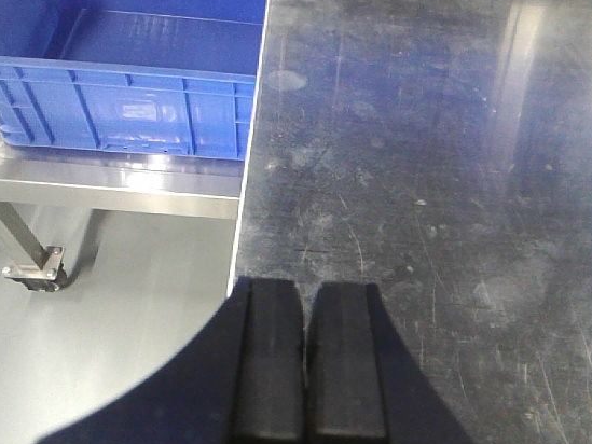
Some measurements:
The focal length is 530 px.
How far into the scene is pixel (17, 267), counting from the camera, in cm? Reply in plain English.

In camera coordinates, pixel (17, 267) has a depth of 101.1 centimeters.

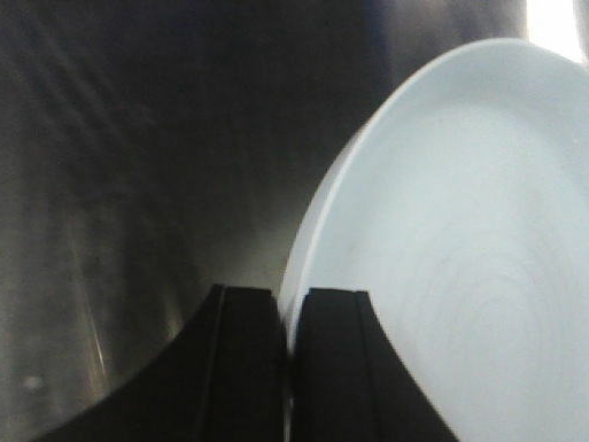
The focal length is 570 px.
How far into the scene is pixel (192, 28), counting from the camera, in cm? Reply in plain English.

In camera coordinates, pixel (192, 28) has a depth of 24.7 centimeters.

